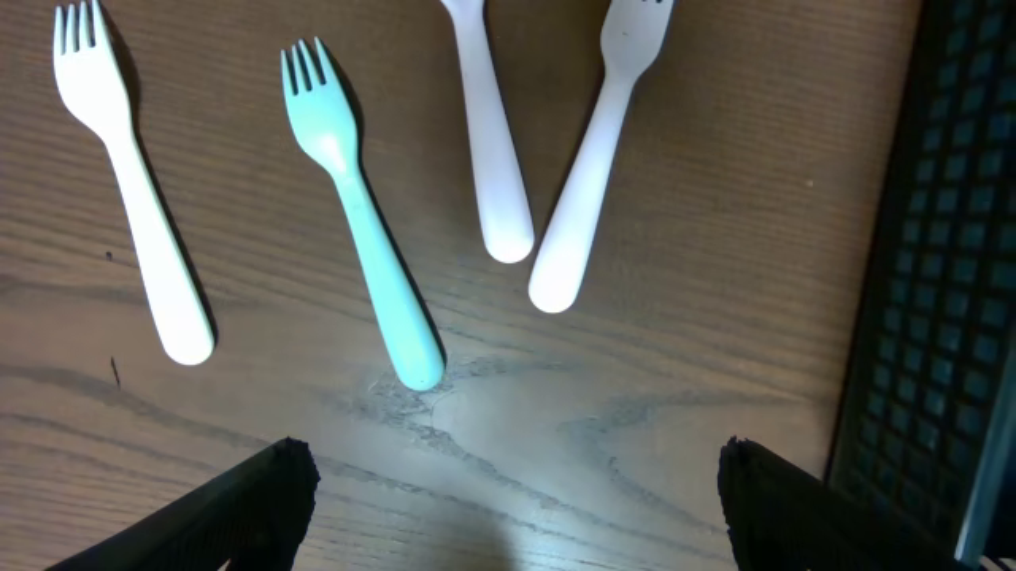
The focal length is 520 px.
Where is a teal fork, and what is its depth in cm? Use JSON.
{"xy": [323, 121], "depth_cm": 21.2}
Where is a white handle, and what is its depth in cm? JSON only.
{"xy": [559, 270], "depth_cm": 22.7}
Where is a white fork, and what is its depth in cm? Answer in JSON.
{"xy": [89, 81], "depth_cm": 21.1}
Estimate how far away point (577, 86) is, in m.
0.22
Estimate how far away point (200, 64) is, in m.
0.22
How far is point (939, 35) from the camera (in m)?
0.21
